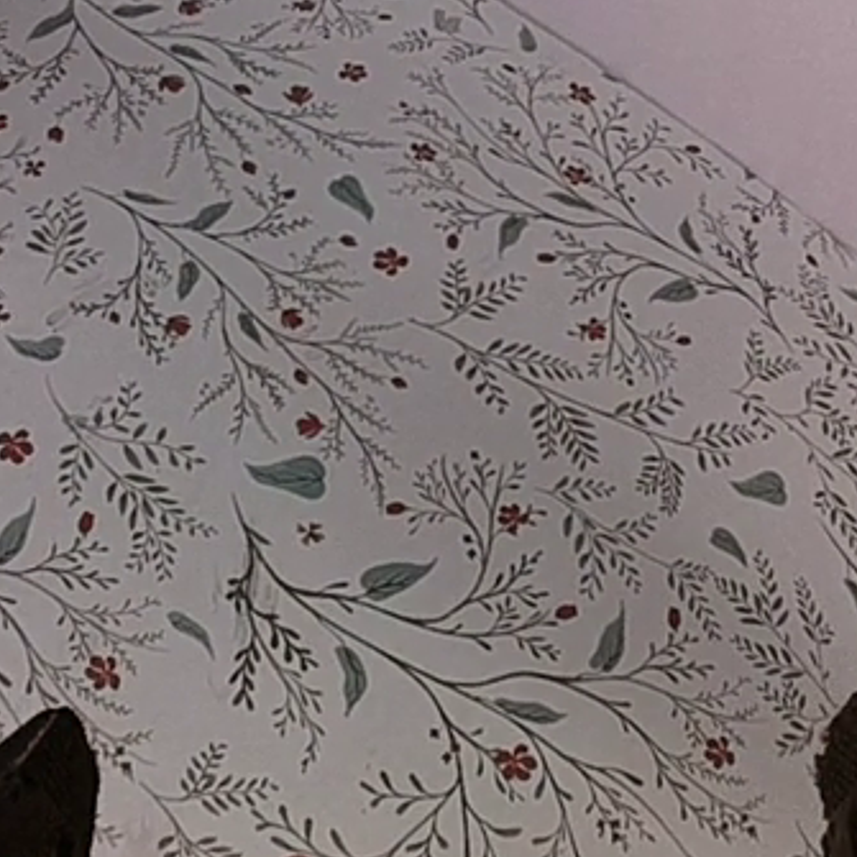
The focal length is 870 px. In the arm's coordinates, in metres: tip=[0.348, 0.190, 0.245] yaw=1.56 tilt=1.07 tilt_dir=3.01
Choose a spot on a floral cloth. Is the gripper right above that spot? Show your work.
Floral cloth: pixel (180, 328)
Spot straight below the gripper: (322, 823)
Gap right in the image ≈ -0.075 m
Gap up in the image ≈ 0.209 m
Image right, in the arm's axes = (cos(yaw), sin(yaw)) = (cos(1.56), sin(1.56)) = (0.011, 1.000)
Image up, in the arm's axes = (-sin(yaw), cos(yaw)) = (-1.000, 0.011)
Move = gap right * image right + gap up * image up = -0.075 * (0.011, 1.000) + 0.209 * (-1.000, 0.011) = (-0.210, -0.073) m
Goal = tip + move = (0.348, 0.190) + (-0.210, -0.073) = (0.138, 0.117) m
Distance to move = sqrt((-0.210)^2 + (-0.073)^2) = 0.222 m
Lined up (within 0.02 m)? 0.222 >= 0.02, so no
